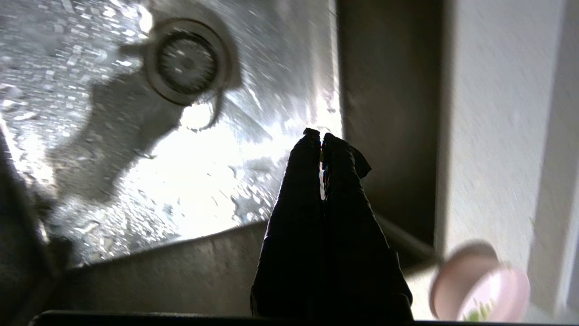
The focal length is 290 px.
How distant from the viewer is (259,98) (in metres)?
0.455

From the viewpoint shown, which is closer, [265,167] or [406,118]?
[406,118]

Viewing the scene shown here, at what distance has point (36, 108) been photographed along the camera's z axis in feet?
1.178

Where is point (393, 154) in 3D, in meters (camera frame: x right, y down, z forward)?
(0.143, -0.018, 0.412)

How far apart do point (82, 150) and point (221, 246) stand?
9.39 inches

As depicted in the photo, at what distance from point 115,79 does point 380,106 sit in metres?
0.358

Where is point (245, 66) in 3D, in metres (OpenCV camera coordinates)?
(-0.068, -0.148, 0.437)

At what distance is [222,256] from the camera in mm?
457

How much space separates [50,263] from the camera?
0.409 m

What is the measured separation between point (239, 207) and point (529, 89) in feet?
1.412

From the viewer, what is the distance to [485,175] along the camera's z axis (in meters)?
0.370

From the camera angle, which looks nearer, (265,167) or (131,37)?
(131,37)

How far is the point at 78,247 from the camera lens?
0.418 metres

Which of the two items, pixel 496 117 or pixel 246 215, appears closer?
pixel 496 117

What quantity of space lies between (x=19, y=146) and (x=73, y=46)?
141 millimetres

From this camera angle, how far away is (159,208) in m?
0.442

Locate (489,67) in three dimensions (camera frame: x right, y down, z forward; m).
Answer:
(0.225, -0.112, 0.332)

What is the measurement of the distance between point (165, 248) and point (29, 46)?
1.029 feet

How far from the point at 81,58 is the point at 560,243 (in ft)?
2.221

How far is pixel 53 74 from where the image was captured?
357 millimetres

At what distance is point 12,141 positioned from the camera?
1.168 ft
